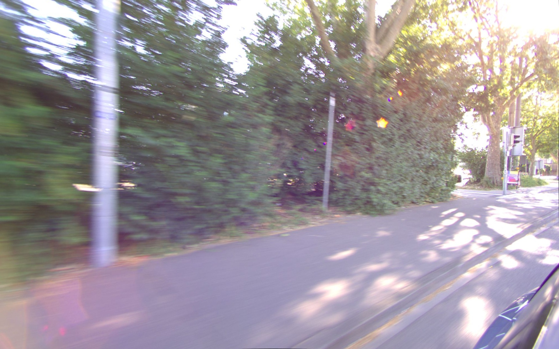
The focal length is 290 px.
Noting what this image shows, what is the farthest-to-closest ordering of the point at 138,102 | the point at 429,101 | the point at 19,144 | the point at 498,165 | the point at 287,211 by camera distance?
the point at 498,165 → the point at 429,101 → the point at 287,211 → the point at 138,102 → the point at 19,144

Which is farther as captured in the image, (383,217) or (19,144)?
(383,217)

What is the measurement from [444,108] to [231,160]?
9313 mm

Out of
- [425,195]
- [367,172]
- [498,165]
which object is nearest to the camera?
[367,172]

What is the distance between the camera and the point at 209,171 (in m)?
4.92

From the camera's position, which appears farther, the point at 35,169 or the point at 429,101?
the point at 429,101

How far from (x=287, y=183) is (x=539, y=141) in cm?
3634

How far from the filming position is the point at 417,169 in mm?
9762

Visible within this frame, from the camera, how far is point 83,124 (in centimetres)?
506

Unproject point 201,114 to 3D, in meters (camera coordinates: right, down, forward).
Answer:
(-1.28, -0.94, 4.99)

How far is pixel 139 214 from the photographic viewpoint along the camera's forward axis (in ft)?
15.4

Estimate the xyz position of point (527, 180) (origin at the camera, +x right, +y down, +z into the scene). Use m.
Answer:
(22.42, 0.83, 25.74)

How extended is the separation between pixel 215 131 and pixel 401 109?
19.8 ft

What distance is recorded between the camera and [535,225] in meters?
7.19

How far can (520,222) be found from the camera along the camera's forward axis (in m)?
7.01

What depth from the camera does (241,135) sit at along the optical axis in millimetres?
5637

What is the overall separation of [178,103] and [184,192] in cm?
158

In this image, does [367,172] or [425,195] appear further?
[425,195]

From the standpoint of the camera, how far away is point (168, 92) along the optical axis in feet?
15.0

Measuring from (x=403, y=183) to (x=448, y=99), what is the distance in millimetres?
3744

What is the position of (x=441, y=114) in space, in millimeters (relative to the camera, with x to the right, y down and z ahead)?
(6600, -2183, 11492)

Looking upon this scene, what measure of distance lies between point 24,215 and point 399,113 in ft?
27.9

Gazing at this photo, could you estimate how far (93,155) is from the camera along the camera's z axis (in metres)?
4.54
